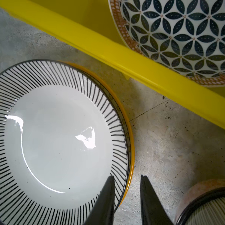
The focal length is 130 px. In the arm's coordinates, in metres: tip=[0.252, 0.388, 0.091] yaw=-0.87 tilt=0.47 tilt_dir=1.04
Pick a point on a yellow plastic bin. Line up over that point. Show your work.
Yellow plastic bin: pixel (175, 91)
Spot straight below the gripper: (131, 161)
Gap right in the picture ≈ 0.032 m
Gap up in the picture ≈ 0.061 m
Picture right, in the arm's axes = (cos(yaw), sin(yaw)) = (cos(-0.87), sin(-0.87)) = (0.645, -0.764)
Picture up, in the arm's axes = (-sin(yaw), cos(yaw)) = (0.764, 0.645)
Move = gap right × picture right + gap up × picture up = 0.032 × (0.645, -0.764) + 0.061 × (0.764, 0.645) = (0.067, 0.015) m
Goal = tip + move = (0.252, 0.388) + (0.067, 0.015) = (0.319, 0.403) m
Length of the move = √(0.067² + 0.015²) = 0.069 m
Lined up already (within 0.02 m)? 0.069 ≥ 0.02, so no
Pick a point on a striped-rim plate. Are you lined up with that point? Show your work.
Striped-rim plate: pixel (51, 140)
Spot straight below the gripper: (131, 161)
Gap right in the picture ≈ -0.118 m
Gap up in the picture ≈ 0.009 m
Picture right, in the arm's axes = (cos(yaw), sin(yaw)) = (cos(-0.87), sin(-0.87)) = (0.645, -0.764)
Picture up, in the arm's axes = (-sin(yaw), cos(yaw)) = (0.764, 0.645)
Move = gap right × picture right + gap up × picture up = -0.118 × (0.645, -0.764) + 0.009 × (0.764, 0.645) = (-0.069, 0.096) m
Goal = tip + move = (0.252, 0.388) + (-0.069, 0.096) = (0.183, 0.484) m
Length of the move = √((-0.069)² + 0.096²) = 0.118 m
Lined up (within 0.02 m)? 0.118 ≥ 0.02, so no
